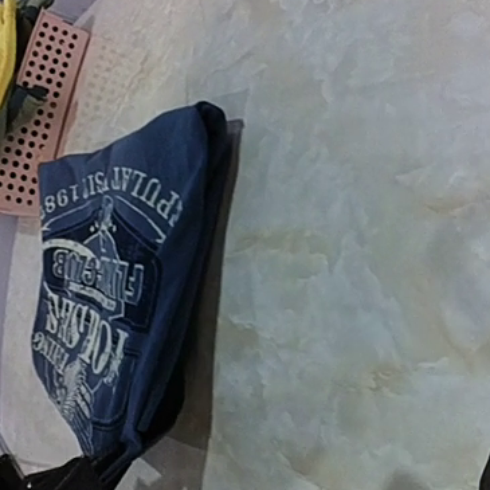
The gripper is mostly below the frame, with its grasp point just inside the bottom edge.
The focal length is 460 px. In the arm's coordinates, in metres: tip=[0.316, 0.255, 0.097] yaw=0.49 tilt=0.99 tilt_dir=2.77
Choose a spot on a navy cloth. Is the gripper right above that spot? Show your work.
Navy cloth: pixel (130, 207)
Going straight down, the gripper lands at: (459, 431)
Offset right in the picture ~ -0.189 m
Offset up in the picture ~ 0.130 m
Picture right, in the arm's axes = (cos(yaw), sin(yaw)) = (cos(0.49), sin(0.49)) = (0.882, 0.471)
Picture up, in the arm's axes = (-sin(yaw), cos(yaw)) = (-0.471, 0.882)
Move = offset right * picture right + offset up * picture up = -0.189 * (0.882, 0.471) + 0.130 * (-0.471, 0.882) = (-0.228, 0.026) m
Target = tip + move = (0.316, 0.255) + (-0.228, 0.026) = (0.088, 0.281) m
Distance to move = sqrt((-0.228)**2 + 0.026**2) = 0.229 m
Lined up (within 0.02 m)? 0.229 >= 0.02, so no
